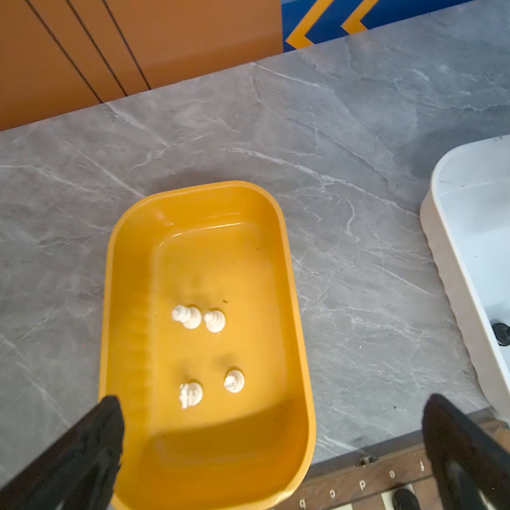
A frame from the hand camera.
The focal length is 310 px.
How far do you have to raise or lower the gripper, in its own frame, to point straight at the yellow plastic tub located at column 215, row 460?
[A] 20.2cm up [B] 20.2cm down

[B]

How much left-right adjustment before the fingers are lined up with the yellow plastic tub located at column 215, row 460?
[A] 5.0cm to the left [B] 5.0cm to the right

[A]

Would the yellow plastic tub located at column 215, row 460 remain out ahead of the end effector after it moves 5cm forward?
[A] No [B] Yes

[B]

